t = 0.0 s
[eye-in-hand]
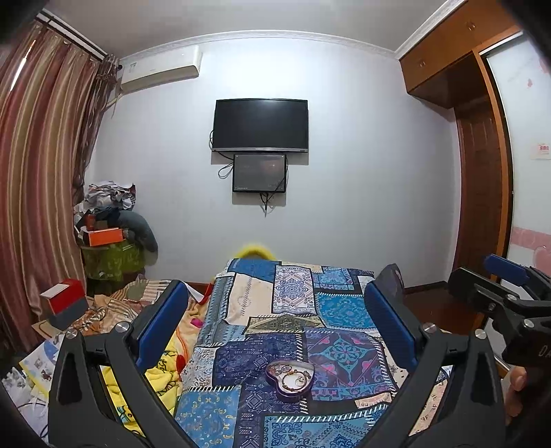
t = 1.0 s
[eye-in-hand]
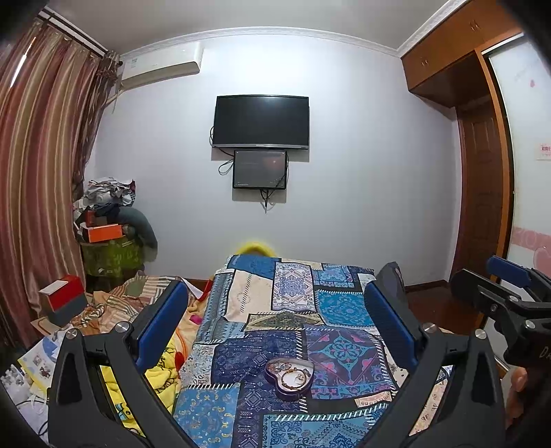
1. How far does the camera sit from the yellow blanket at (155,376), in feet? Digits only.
1.2
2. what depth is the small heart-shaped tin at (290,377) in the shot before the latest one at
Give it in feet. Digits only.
1.1
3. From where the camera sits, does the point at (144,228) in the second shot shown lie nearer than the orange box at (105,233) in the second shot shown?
no
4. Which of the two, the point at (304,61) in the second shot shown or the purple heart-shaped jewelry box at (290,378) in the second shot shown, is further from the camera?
point at (304,61) in the second shot shown
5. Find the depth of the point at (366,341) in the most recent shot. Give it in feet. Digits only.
1.5
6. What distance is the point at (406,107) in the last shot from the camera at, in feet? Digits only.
5.0
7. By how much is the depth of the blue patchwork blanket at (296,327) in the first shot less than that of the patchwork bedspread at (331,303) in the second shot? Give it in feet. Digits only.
0.8
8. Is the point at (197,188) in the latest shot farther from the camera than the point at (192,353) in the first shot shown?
yes
